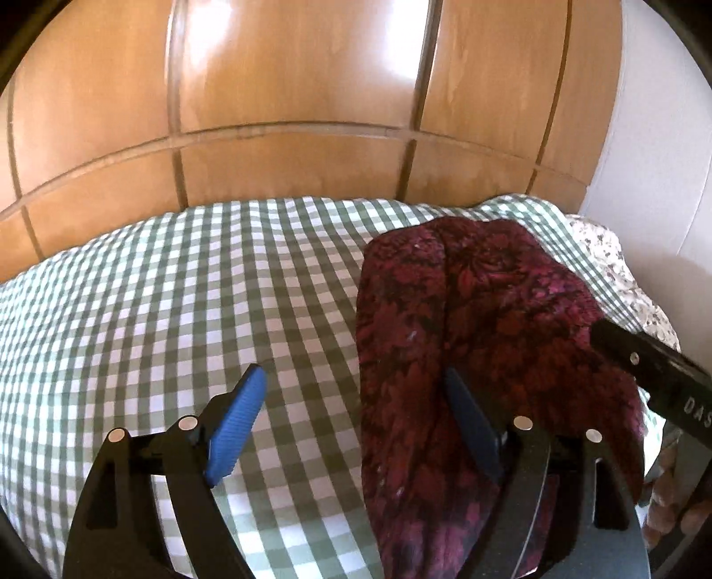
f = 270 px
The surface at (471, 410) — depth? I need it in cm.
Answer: That's 8.5cm.
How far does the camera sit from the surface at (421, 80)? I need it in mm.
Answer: Close to 339mm.
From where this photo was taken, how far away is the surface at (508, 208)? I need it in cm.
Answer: Roughly 50.3cm from the viewpoint.
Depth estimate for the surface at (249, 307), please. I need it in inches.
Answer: I'd estimate 10.0in.
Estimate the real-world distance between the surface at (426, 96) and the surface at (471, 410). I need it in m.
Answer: About 0.476m.
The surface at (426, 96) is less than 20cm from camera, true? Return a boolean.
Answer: False
